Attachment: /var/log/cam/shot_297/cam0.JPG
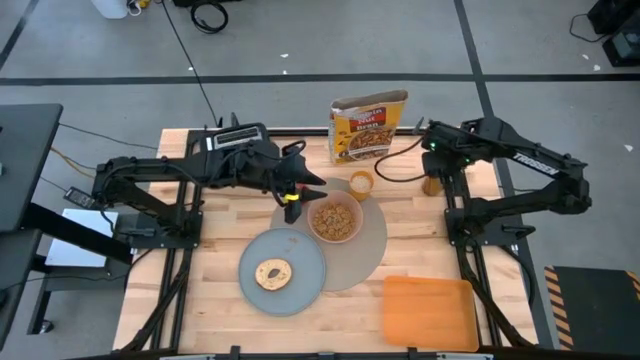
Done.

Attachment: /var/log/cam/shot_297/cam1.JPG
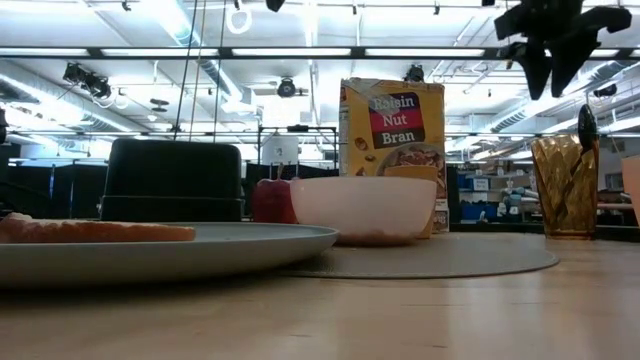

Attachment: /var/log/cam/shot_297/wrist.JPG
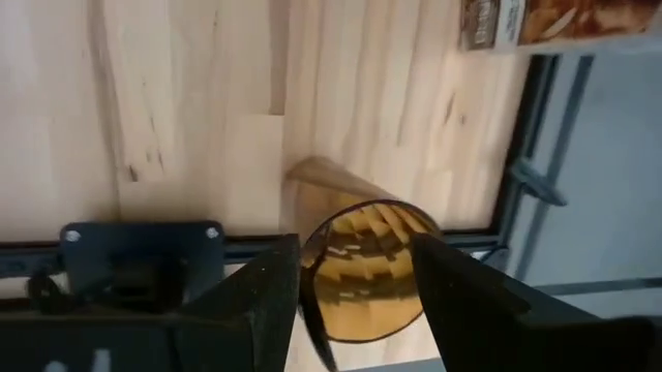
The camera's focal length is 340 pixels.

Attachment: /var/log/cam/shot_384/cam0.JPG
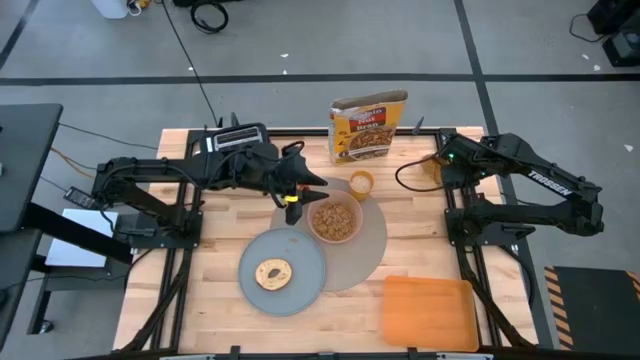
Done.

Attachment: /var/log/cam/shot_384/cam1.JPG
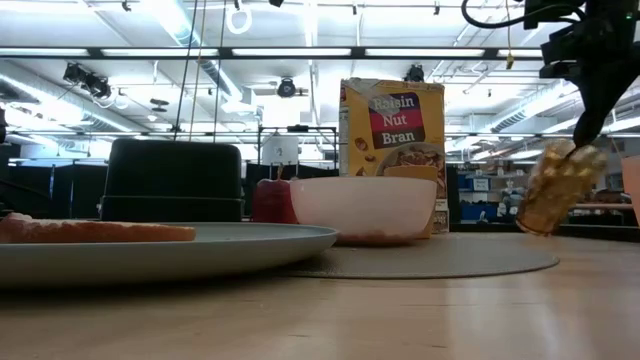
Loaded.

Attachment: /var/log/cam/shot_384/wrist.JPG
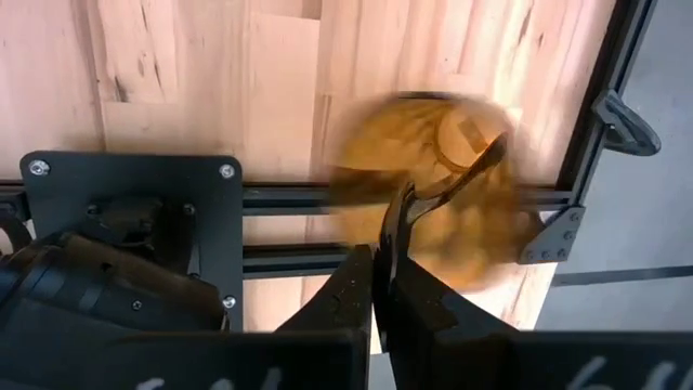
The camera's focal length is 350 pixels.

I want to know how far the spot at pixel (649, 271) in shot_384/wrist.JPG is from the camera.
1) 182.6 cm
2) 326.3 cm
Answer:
1
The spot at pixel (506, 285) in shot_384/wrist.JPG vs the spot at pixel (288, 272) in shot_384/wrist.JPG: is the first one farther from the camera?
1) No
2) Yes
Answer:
2
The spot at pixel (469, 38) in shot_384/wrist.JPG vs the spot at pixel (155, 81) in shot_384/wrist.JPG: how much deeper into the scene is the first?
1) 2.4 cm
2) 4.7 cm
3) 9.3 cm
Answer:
2
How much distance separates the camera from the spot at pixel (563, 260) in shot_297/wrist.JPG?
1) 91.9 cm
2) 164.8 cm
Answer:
2
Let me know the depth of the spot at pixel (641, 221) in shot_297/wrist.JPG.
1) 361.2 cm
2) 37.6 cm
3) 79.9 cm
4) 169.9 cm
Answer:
4
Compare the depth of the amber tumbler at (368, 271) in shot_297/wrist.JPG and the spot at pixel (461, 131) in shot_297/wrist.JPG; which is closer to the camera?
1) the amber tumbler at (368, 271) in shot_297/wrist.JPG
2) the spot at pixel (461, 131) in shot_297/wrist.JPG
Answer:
1
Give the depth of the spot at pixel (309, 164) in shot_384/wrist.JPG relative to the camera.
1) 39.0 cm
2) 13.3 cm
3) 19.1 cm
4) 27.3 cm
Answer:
4
